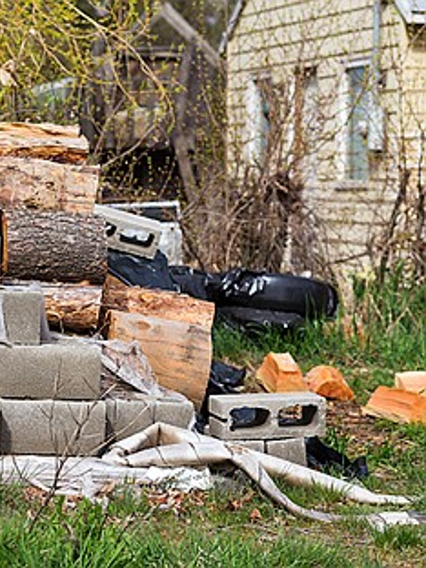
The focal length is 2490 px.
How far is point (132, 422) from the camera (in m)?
12.648
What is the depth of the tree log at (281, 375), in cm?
1670.3
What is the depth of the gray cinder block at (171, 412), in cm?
1285.2
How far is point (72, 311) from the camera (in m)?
13.750
